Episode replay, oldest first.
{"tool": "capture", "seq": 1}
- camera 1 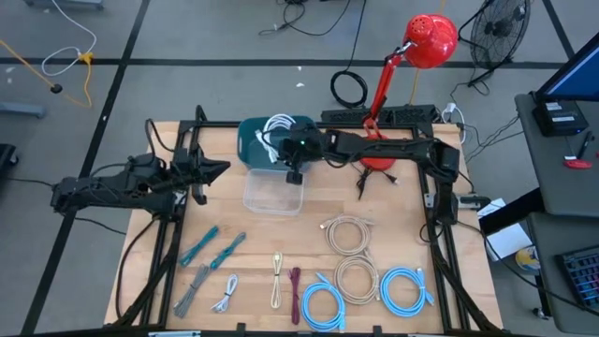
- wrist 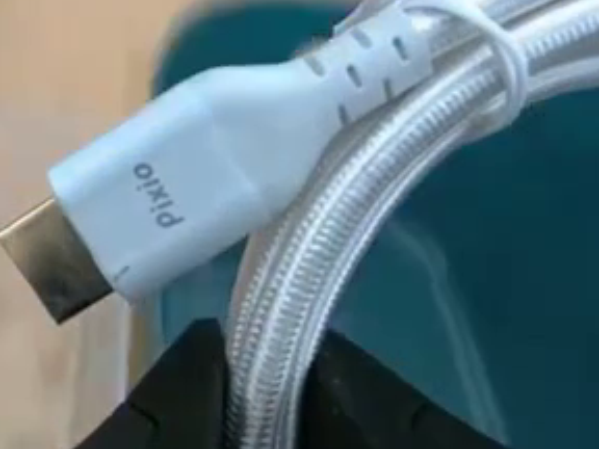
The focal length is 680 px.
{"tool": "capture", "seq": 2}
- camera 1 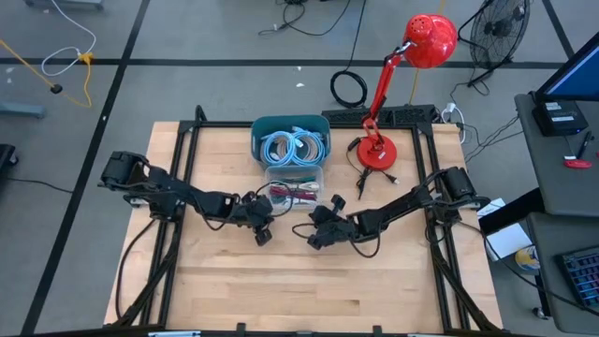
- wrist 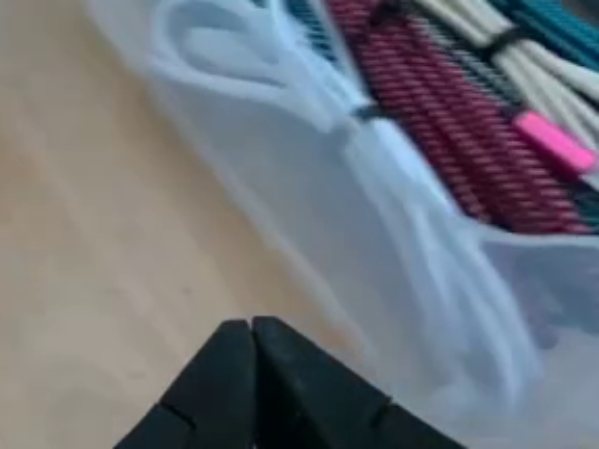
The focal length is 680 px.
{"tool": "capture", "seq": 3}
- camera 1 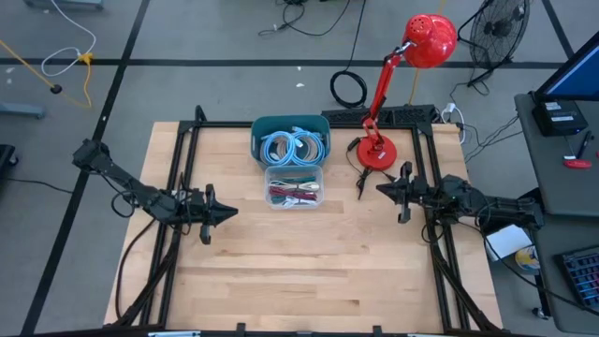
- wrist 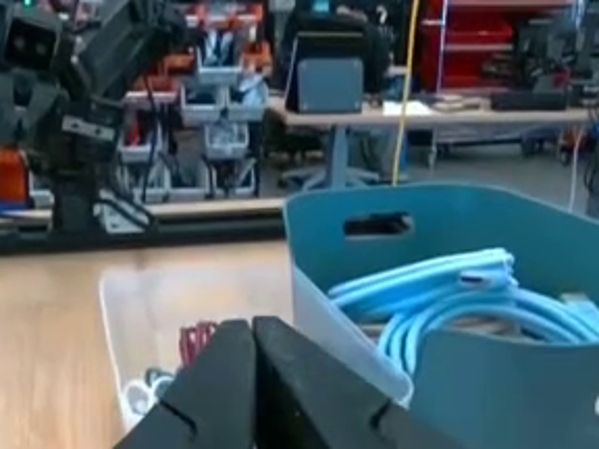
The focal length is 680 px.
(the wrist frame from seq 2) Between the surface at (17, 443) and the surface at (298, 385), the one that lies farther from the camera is the surface at (17, 443).
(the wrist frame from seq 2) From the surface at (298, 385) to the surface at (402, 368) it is 3.1 in.
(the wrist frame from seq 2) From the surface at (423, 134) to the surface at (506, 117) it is 0.7 in.
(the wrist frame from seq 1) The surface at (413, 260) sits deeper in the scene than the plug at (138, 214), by 9.8 in.
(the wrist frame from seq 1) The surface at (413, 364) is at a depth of 12.0 in.
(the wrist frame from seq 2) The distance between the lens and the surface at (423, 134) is 6.4 in.
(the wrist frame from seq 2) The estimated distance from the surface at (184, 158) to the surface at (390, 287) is 2.5 in.
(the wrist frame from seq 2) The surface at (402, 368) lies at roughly 6.0 in from the camera.
